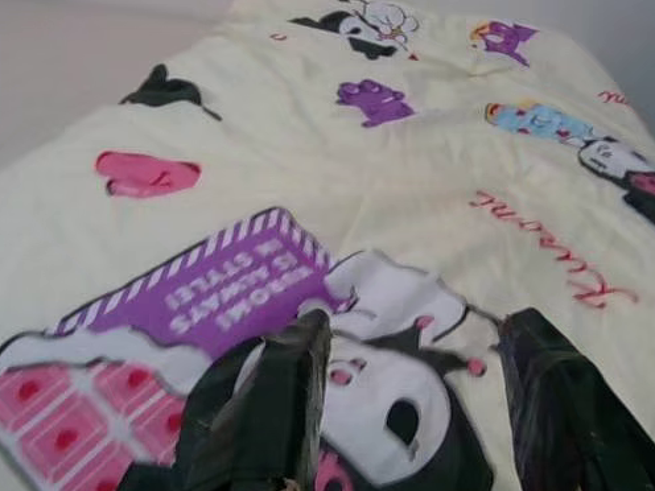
1. distance camera point x=412, y=49
A) 6.9 in B) 68.4 in C) 31.8 in D) 14.8 in
C) 31.8 in
2. Please report the distance between the lens and point x=275, y=161.
A) 2.8 in B) 9.7 in C) 17.8 in D) 5.2 in
C) 17.8 in
3. What's the camera's distance to point x=423, y=196?
A) 9.6 in B) 49.8 in C) 16.6 in D) 28.8 in
C) 16.6 in
4. how much further back is point x=12, y=203 compared to point x=251, y=483
A) 5.3 in B) 2.5 in C) 11.3 in
C) 11.3 in
5. Point x=592, y=192 is it farther from camera than point x=316, y=230?
A) Yes B) No
A) Yes
6. Between point x=275, y=161 and point x=251, y=483, what's the distance?
A) 7.3 in B) 15.9 in
B) 15.9 in
